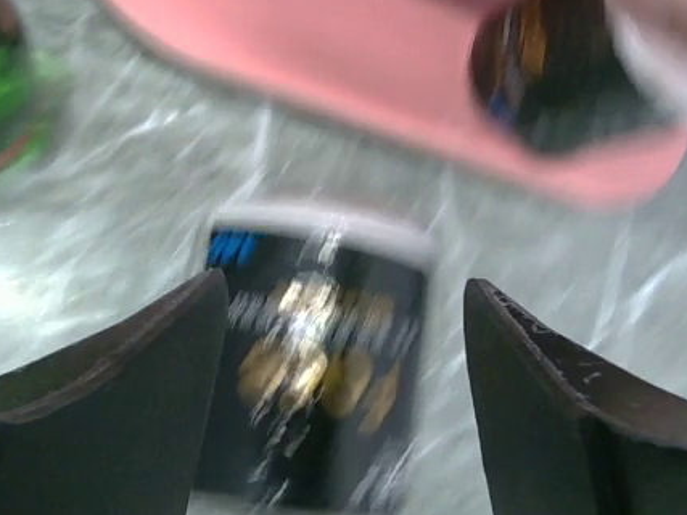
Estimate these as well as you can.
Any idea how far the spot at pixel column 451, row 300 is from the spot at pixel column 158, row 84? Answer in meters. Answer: 0.189 meters
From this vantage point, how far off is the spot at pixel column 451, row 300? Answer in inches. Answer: 13.8 inches
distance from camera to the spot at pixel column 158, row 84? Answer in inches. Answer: 11.9 inches
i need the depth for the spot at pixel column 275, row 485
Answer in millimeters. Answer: 205 millimeters
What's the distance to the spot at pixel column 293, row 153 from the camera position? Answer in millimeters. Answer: 325 millimeters
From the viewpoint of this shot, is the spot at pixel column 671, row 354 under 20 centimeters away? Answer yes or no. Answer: No
